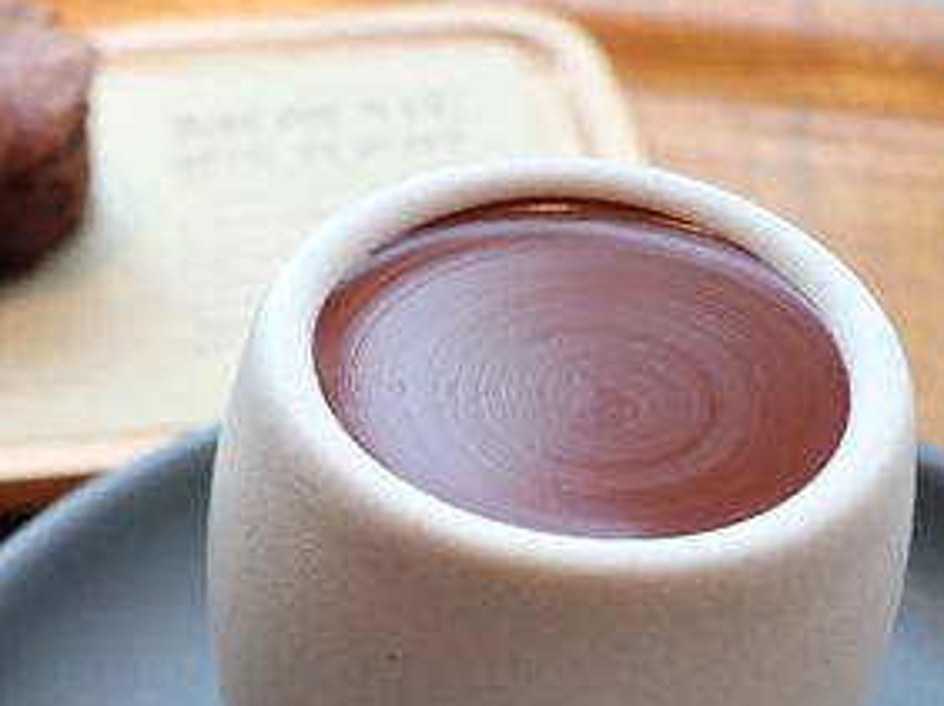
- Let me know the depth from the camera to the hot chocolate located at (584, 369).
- Roughly 390 mm from the viewpoint.
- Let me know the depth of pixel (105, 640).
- Roughly 455 mm from the viewpoint.
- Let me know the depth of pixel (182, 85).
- Roughly 584 mm from the viewpoint.
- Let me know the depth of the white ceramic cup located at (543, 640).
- Roughly 366 mm from the viewpoint.
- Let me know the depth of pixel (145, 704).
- Roughly 450 mm from the viewpoint.
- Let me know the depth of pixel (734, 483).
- Roughly 377 mm from the viewpoint.
